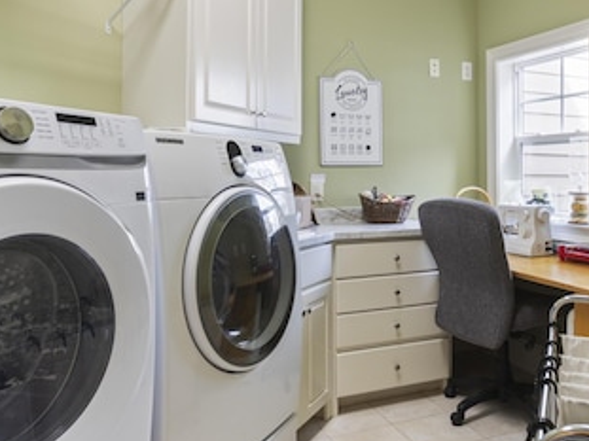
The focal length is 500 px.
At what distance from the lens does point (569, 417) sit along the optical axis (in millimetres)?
834

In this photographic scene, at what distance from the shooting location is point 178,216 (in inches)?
51.0

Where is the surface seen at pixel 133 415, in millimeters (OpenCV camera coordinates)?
(-318, 398, 1160)

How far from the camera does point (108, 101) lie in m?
2.08

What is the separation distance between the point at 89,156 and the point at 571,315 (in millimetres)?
1530

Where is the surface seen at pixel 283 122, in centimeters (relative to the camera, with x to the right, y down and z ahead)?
(-4, -50, 250)

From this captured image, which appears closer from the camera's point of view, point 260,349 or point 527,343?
point 260,349

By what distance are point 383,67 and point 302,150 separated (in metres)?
0.75

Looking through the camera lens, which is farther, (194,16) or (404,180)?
(404,180)

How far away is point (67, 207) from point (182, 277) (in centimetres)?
38

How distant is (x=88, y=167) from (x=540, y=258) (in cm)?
217

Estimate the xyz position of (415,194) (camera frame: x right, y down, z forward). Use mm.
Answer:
(801, -178, 3135)

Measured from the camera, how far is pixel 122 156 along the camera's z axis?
3.74 ft

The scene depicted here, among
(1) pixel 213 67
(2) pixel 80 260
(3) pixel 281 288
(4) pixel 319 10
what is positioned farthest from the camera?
(4) pixel 319 10

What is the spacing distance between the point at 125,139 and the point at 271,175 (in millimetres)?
580

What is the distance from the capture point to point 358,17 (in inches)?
116

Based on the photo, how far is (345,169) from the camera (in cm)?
302

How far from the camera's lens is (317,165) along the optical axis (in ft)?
9.74

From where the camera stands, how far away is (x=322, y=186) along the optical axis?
9.74 ft

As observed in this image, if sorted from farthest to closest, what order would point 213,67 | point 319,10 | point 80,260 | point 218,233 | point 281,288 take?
point 319,10
point 213,67
point 281,288
point 218,233
point 80,260

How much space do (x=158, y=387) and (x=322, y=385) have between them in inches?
48.7

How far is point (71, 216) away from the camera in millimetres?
993
